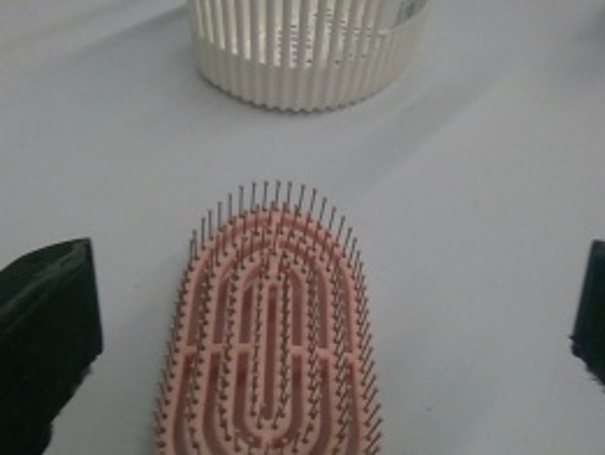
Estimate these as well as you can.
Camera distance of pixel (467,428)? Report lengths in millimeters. 182 mm.
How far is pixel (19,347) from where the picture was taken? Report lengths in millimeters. 65 mm.
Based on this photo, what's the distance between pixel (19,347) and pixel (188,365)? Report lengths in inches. 4.7 in.
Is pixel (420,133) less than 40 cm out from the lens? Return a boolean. True
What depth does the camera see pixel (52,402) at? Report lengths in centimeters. 7.3 cm.
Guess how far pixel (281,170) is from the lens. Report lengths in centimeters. 25.6 cm.
